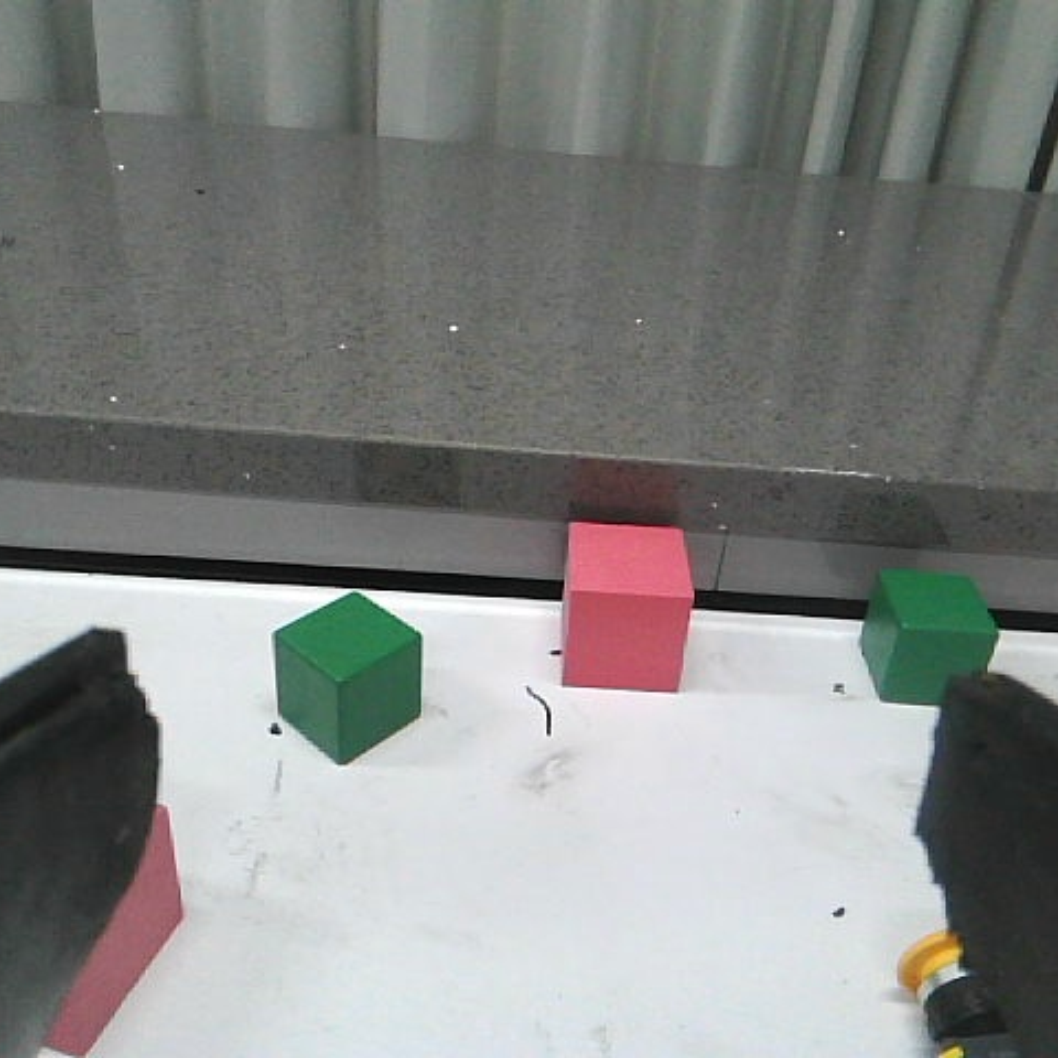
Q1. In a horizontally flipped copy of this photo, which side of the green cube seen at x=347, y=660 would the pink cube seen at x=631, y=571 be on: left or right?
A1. Left

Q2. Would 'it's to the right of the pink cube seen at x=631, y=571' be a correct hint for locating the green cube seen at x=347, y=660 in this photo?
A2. No

